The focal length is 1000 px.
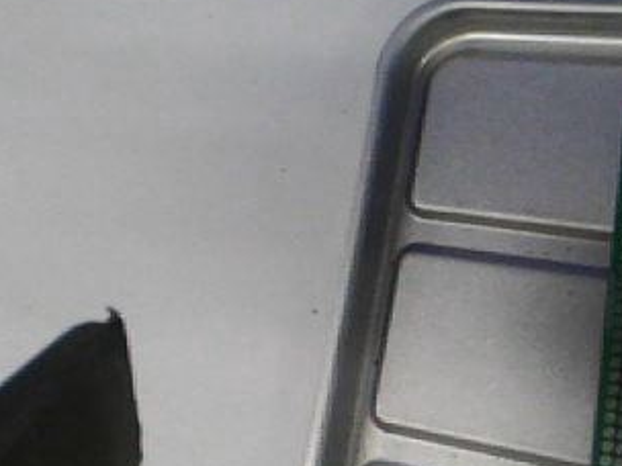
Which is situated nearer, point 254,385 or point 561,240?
point 561,240

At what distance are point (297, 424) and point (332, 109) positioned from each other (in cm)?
7.1

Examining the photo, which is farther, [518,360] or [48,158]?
[48,158]

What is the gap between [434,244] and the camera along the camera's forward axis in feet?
0.702

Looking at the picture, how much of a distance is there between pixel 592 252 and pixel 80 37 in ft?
0.489

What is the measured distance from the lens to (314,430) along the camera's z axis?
0.216 metres

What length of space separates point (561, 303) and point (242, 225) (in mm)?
78

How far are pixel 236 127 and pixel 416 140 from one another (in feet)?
0.161

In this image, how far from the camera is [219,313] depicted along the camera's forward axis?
9.38 inches

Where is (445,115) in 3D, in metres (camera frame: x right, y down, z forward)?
(0.029, -0.026, 0.218)

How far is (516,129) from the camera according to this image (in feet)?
0.689

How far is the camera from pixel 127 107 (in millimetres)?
261

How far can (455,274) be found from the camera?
211mm

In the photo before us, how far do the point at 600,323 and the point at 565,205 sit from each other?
0.081ft

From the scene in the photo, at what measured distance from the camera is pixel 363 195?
219mm

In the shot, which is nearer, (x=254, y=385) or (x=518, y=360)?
(x=518, y=360)

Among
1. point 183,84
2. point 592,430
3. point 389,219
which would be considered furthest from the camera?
point 183,84

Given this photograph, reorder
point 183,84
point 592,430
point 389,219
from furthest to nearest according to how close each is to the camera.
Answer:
point 183,84 → point 389,219 → point 592,430

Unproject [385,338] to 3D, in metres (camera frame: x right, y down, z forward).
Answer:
(0.016, 0.022, 0.215)

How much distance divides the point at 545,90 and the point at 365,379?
2.81 inches

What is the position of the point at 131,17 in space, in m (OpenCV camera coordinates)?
(-0.047, -0.057, 0.266)

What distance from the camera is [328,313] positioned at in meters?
0.226

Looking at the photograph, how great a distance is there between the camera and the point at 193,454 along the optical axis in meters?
0.235
